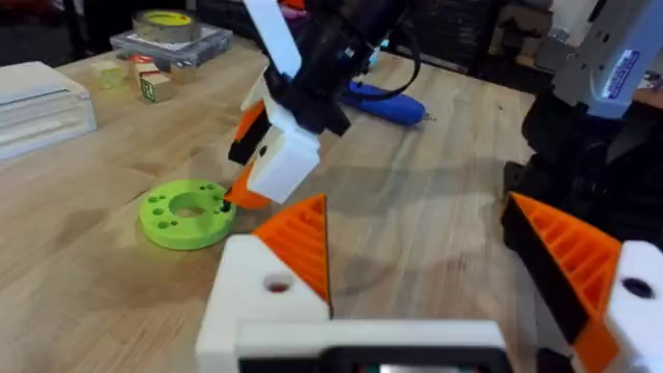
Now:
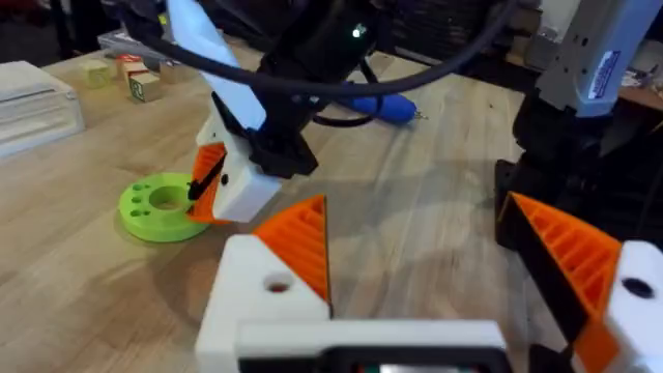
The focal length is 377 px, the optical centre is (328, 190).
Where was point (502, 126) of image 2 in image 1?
[512, 128]
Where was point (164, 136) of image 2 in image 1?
[174, 136]
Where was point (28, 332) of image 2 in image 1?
[41, 327]
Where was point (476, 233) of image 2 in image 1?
[484, 235]
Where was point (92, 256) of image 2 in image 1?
[103, 253]
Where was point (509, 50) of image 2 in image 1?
[519, 51]
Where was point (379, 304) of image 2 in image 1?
[385, 304]
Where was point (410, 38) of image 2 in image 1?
[419, 39]
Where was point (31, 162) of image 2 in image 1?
[45, 160]
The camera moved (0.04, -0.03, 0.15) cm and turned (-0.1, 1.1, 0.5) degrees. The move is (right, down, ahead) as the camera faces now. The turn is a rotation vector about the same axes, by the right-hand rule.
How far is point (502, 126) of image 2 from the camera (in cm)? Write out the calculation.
Match in image 1: (512, 128)
Lens distortion: small
Corrected for the turn = (512, 128) rotated by (0.1, -1.1, -0.5) degrees = (503, 126)
Shift in x = 503 - 502 = 1 px, too small to triangulate
Depth by eye ≈ 69.5 cm
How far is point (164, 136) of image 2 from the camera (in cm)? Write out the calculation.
Match in image 1: (174, 136)
Lens distortion: small
Corrected for the turn = (174, 136) rotated by (0.1, -1.1, -0.5) degrees = (165, 136)
Shift in x = 165 - 164 = 1 px, too small to triangulate
Depth by eye ≈ 48.9 cm
